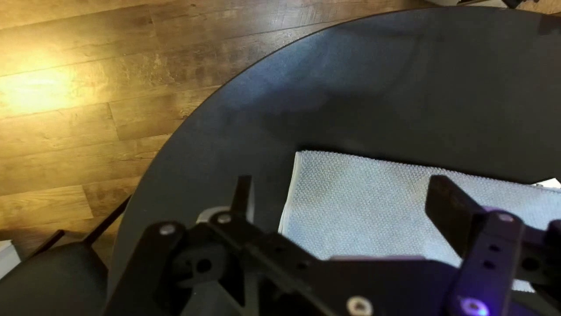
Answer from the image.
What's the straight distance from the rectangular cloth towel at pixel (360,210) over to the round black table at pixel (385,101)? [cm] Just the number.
15.8
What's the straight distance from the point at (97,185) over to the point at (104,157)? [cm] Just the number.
12.9
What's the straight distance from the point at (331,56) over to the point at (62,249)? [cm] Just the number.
98.0
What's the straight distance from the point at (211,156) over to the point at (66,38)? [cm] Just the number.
103.4
